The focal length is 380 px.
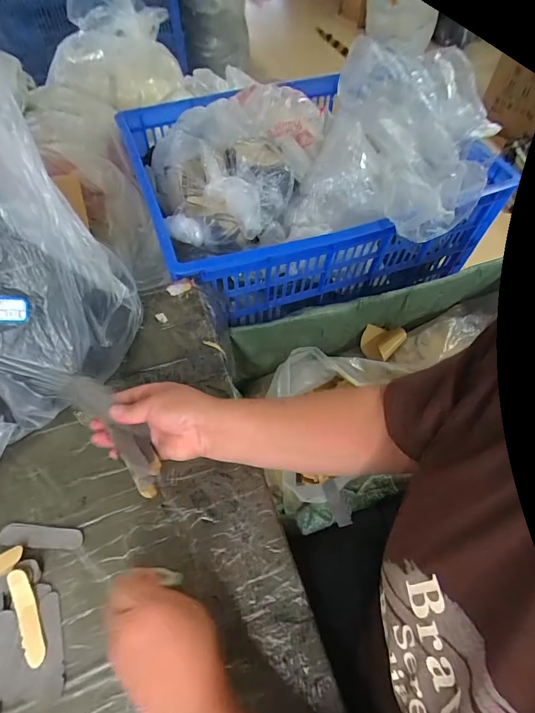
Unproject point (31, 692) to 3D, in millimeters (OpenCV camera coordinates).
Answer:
(-207, 293, 336)

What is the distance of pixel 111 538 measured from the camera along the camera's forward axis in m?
0.402

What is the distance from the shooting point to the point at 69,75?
1172mm

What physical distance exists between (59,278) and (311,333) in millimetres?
447

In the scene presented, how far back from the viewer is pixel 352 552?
1.493 ft

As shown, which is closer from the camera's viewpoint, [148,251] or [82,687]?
[82,687]

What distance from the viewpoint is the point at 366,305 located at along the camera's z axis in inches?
27.53

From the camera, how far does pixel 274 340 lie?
705mm

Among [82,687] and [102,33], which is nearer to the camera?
[82,687]

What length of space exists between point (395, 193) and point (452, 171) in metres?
0.123

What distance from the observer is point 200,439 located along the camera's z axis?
14.83 inches

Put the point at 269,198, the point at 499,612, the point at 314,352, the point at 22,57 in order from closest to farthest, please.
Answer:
the point at 499,612, the point at 269,198, the point at 314,352, the point at 22,57

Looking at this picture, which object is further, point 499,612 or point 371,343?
point 371,343

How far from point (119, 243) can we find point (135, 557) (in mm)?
503

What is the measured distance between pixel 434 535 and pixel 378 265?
58.1cm

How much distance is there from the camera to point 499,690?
202 millimetres

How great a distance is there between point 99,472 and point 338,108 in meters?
0.688

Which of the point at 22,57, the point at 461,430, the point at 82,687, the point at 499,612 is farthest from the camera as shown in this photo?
the point at 22,57

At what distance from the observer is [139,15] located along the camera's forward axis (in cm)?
102.8

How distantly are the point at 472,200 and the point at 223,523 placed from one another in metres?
0.618

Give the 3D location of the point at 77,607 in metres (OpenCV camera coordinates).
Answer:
(-0.183, 0.242, 0.370)

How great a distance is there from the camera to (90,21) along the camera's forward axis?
1.088 m

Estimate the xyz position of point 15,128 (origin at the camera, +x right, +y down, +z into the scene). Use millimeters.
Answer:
(-211, -190, 322)
